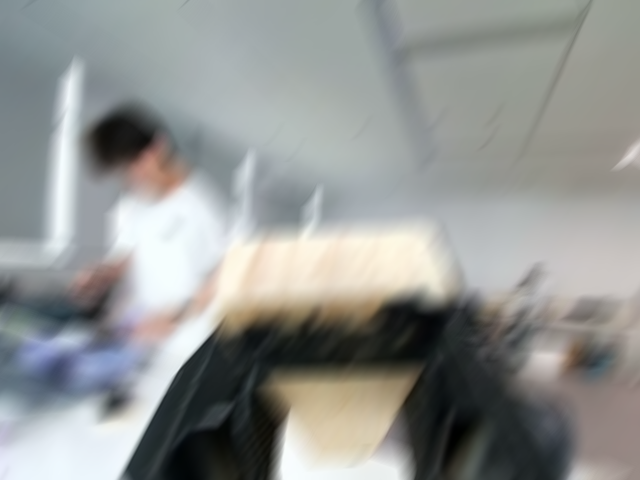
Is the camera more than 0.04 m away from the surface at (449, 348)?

yes

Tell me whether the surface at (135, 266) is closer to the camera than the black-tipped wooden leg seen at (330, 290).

no

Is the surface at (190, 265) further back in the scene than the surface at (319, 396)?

yes

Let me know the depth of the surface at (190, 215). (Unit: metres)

1.018 m

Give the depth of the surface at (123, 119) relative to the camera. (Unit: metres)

0.935 m

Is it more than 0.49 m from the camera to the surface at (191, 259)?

yes

